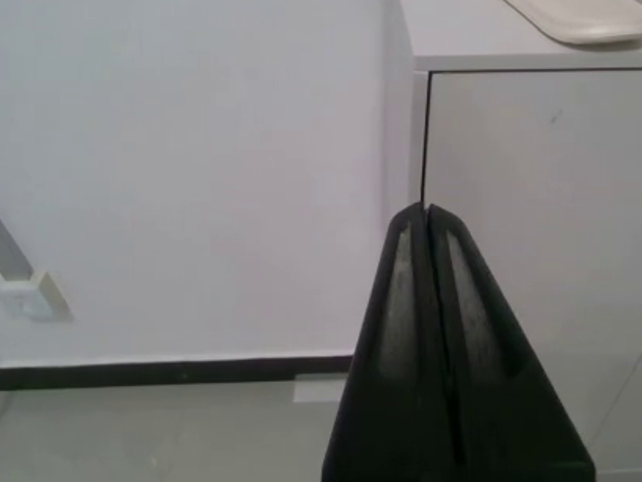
Comparing how far the spot at 94,8 and the spot at 212,203 are from the camera, the nearer is the spot at 94,8.
The spot at 631,186 is at a depth of 327 millimeters.
The spot at 346,332 appears at a camera distance of 817 millimeters.
The spot at 346,332 lies at a distance from the spot at 579,220 of about 519 millimeters.
The picture puts the spot at 479,22 at a depth of 296 millimeters.
The estimated distance from the spot at 212,203 to the spot at 121,16 is 230 millimeters.
Along the camera's viewing axis, the spot at 121,16 is 523 millimeters out.
